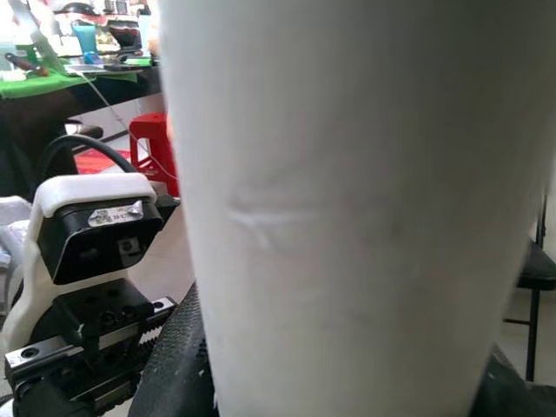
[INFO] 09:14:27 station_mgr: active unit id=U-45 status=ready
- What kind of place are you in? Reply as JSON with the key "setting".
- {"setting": "indoor room that looks like a workspace"}
- depth from camera for the surface at (188, 380)
Answer in a sentence.
- From where the picture was taken, the surface at (188, 380) is about 6.1 cm away.
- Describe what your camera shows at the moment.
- A large, smooth, whitish object fills the middle of the view and blocks much of the scene. To its left is a white and black mechanical device with a metal rail, and behind that are a cluttered table with a green covering and a red plastic stool. Part of a black chair shows at the right edge.
- Which is the more distant of the surface at (447, 93) and the surface at (80, 360)? Answer in a sentence.
- Of the pair the surface at (447, 93) and the surface at (80, 360), the one farther out is the surface at (80, 360).
- Which is closest to the camera between the surface at (186, 318) and the surface at (429, 169)? Answer in a sentence.
- The nearer to the camera, of the surface at (186, 318) and the surface at (429, 169), is the surface at (429, 169).
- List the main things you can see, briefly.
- Whitish object, mechanical device, cluttered table, red stool, black chair
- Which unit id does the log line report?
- The log line reports unit id U-45.
- Work out how far the leg at pixel (347, 216) is from the camera's viewpoint. Answer in a sentence.
- From where the picture was taken, the leg at pixel (347, 216) is about 4.9 cm away.
